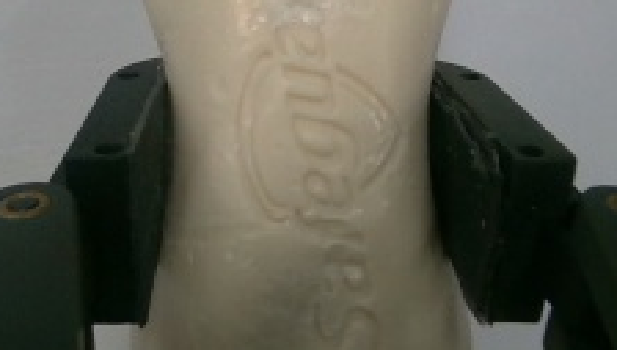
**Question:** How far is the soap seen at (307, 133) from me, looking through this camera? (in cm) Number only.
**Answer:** 7.5

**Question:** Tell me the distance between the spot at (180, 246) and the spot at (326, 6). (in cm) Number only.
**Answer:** 3.7

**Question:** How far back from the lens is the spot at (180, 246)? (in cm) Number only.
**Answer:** 8.0

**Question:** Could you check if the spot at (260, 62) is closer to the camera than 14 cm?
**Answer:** Yes.

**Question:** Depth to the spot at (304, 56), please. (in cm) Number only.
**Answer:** 7.5

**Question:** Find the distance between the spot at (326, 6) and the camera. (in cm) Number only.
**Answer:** 7.5

